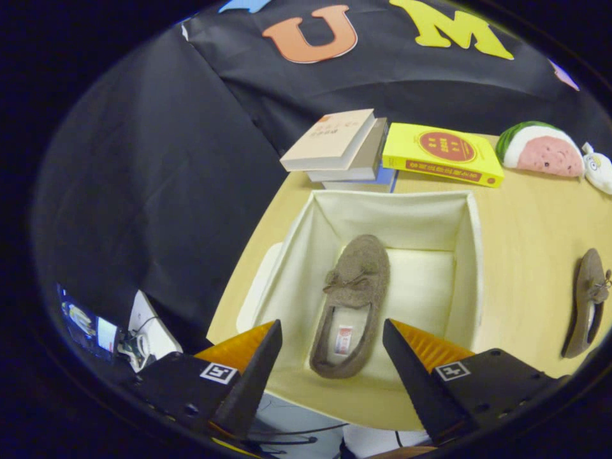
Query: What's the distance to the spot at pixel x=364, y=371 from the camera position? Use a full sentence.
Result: The z-distance from the camera to the spot at pixel x=364, y=371 is 21.5 cm.
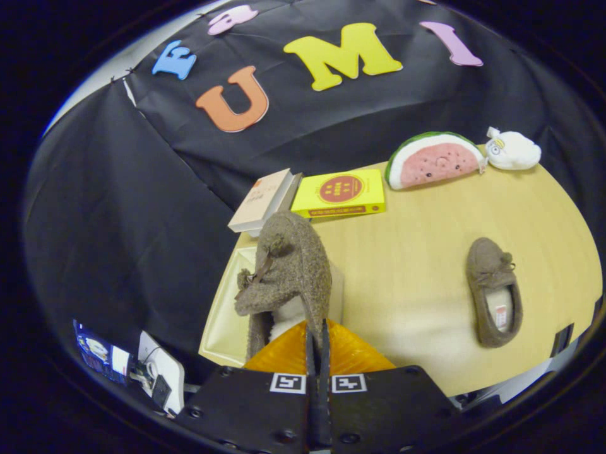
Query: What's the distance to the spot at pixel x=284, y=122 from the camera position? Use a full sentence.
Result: The z-distance from the camera to the spot at pixel x=284, y=122 is 75.1 cm.
